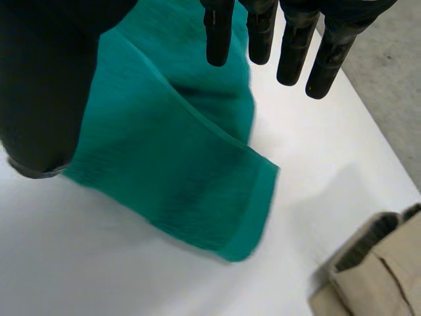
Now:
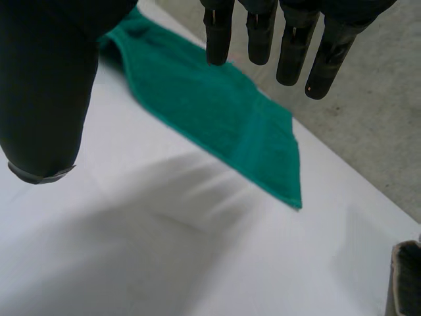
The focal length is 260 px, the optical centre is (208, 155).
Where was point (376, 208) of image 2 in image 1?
[382, 175]
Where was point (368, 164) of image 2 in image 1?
[399, 129]
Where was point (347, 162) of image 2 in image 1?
[376, 122]
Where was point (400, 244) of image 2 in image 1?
[383, 213]
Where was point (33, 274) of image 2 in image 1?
out of view
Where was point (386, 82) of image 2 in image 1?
out of view
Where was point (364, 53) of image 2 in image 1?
out of view
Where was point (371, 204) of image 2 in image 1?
[378, 169]
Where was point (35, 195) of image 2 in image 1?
out of view
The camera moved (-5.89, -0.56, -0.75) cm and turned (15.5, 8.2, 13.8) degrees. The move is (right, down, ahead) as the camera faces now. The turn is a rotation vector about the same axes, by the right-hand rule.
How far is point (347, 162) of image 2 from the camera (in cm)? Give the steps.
In image 1: (376, 122)
Lens distortion: small
With the camera's turn undone = (376, 122) rotated by (-15.5, -8.2, -13.8) degrees = (322, 160)
Disparity in x = 322 - 347 = -25 px
Pixels from centre = 322 - 208 = 114 px
Depth = (focal length * move right - pixels from centre * move ahead) / disparity = (260 * (-5.89) - 114 * (-0.75)) / (-25) = (-1531.4 - (-85.5)) / (-25) = -1445.9 / (-25) = 57.8 cm
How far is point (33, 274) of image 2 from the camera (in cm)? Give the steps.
In image 1: out of view, so can't triangulate
Depth by eye: about 12.6 cm
